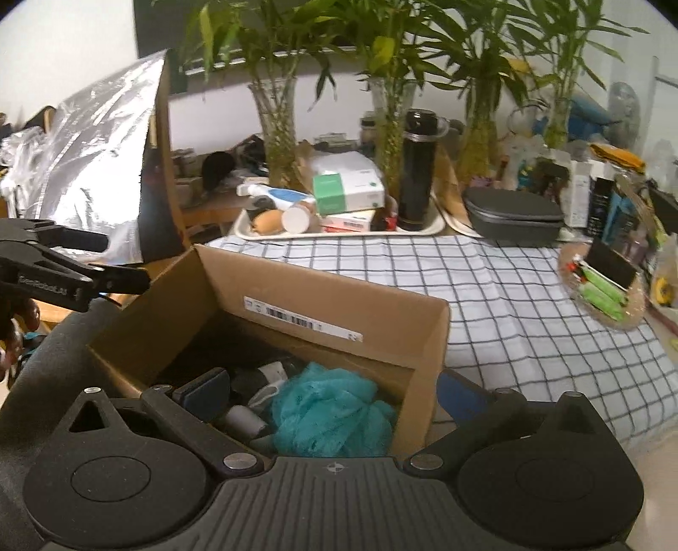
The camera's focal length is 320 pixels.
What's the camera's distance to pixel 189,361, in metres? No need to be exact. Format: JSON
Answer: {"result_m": 0.31}
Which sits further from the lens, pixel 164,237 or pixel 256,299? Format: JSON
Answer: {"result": "pixel 164,237"}
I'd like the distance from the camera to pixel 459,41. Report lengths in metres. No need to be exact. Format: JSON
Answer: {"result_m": 0.53}
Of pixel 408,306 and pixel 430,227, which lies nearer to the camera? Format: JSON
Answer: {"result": "pixel 408,306"}
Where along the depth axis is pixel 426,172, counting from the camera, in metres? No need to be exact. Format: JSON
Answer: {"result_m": 0.55}
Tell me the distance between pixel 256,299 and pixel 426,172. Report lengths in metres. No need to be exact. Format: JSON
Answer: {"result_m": 0.41}
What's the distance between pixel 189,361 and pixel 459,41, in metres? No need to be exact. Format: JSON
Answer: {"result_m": 0.83}
